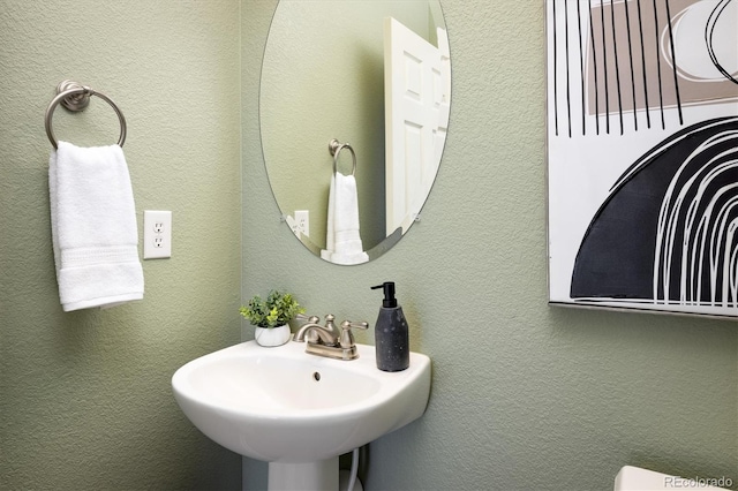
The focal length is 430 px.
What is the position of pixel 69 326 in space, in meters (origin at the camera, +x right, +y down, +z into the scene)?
(-0.69, 0.19, 0.99)

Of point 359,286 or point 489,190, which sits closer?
point 489,190

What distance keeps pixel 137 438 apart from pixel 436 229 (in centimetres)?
94

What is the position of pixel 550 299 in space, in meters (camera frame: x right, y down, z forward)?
(0.38, 0.11, 0.89)

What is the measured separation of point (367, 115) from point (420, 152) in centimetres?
20

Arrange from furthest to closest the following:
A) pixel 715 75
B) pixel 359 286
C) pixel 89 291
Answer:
1. pixel 359 286
2. pixel 89 291
3. pixel 715 75

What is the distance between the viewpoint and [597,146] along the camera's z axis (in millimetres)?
837

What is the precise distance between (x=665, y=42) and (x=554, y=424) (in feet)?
2.56

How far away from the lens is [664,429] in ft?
2.65

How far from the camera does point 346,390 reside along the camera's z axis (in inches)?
40.3

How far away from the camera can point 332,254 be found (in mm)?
1214

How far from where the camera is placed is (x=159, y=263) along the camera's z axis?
1168 mm

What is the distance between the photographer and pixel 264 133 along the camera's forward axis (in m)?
1.34

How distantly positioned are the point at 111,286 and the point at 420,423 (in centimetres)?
80

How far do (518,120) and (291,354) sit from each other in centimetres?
80

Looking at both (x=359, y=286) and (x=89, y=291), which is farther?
(x=359, y=286)

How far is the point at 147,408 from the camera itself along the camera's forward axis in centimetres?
114

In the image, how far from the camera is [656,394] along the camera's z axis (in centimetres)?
82

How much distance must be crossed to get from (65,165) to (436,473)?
1.10 metres

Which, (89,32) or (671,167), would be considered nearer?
(671,167)

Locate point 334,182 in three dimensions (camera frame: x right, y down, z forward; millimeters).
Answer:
(-97, -180, 1221)

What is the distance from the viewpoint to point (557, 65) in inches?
34.4

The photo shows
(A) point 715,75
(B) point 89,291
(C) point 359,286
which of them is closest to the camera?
(A) point 715,75
